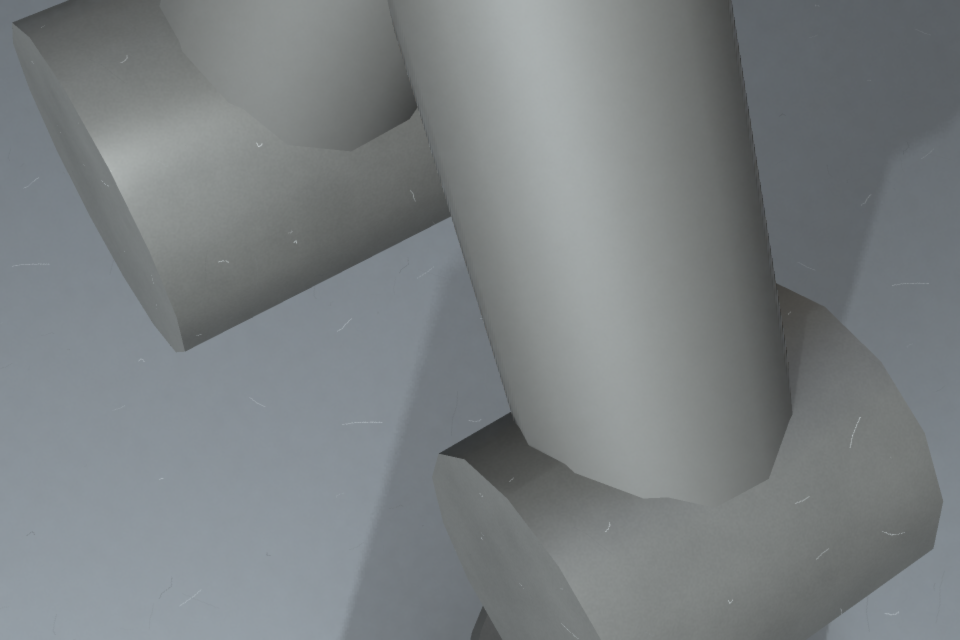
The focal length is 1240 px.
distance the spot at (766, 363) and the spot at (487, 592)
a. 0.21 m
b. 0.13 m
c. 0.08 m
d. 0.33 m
b. 0.13 m

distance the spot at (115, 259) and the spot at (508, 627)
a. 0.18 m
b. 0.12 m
a. 0.18 m

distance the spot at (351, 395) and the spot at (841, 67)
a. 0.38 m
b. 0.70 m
a. 0.38 m

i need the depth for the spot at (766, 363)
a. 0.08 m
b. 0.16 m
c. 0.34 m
c. 0.34 m

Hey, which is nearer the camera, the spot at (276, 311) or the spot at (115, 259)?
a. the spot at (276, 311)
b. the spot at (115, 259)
b. the spot at (115, 259)

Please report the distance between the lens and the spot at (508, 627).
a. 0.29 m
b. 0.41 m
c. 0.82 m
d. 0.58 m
b. 0.41 m

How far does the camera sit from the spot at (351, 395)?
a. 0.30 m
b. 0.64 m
b. 0.64 m

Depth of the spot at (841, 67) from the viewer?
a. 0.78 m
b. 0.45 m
a. 0.78 m

